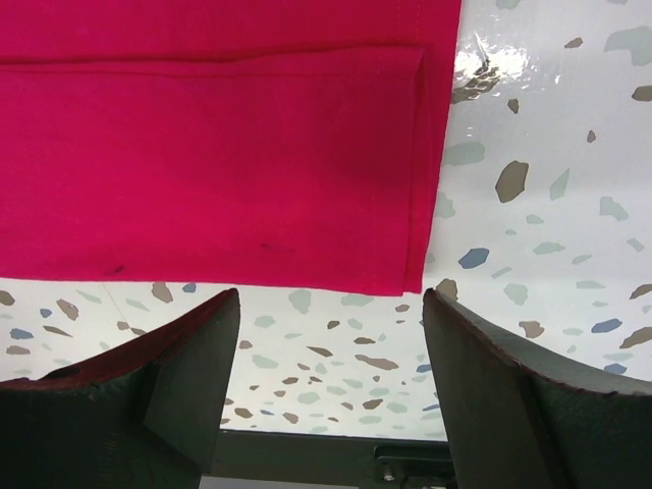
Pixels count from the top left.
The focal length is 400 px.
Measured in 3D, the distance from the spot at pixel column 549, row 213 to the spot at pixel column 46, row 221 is 9.5 inches.
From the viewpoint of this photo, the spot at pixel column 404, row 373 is 11.0 inches away.
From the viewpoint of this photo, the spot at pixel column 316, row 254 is 7.9 inches away.
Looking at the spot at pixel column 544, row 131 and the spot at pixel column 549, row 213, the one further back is the spot at pixel column 549, row 213.
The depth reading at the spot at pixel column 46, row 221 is 7.8 inches.
